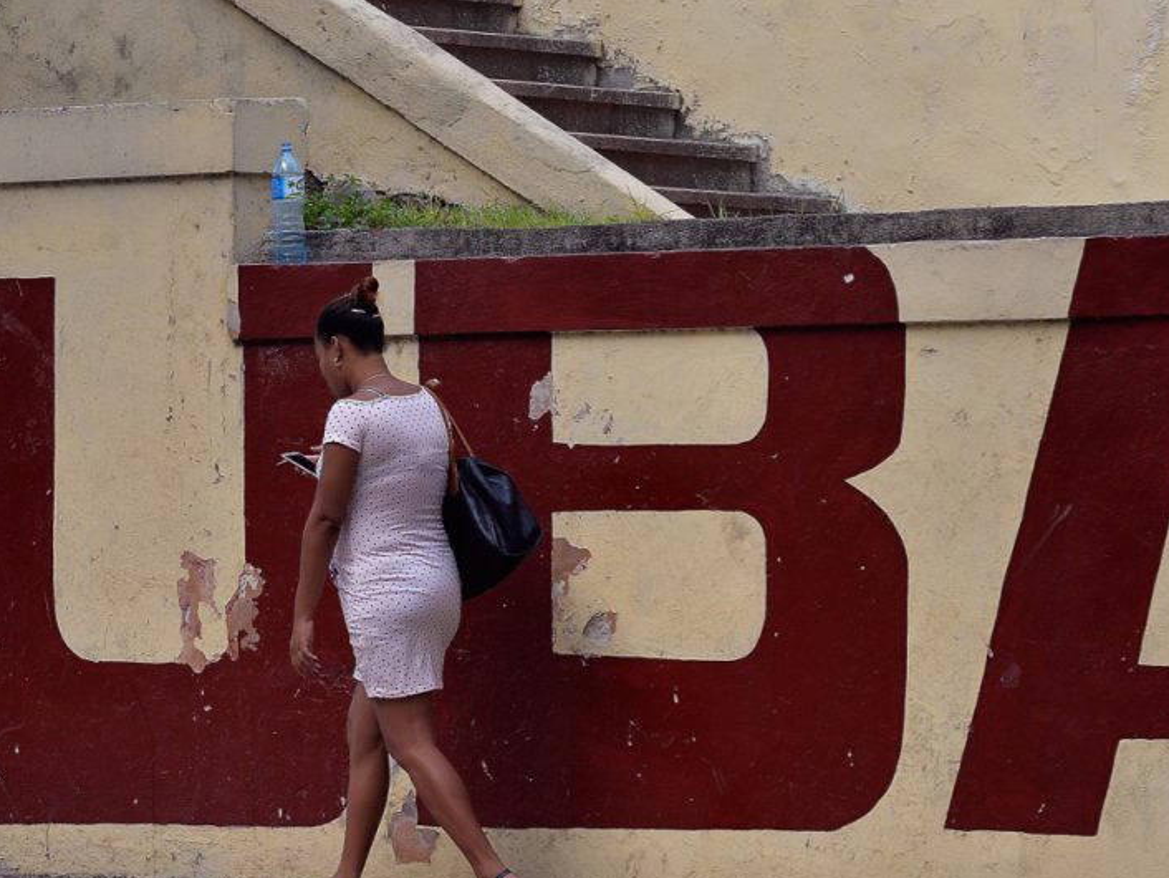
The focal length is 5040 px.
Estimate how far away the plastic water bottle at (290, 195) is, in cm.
1533.6
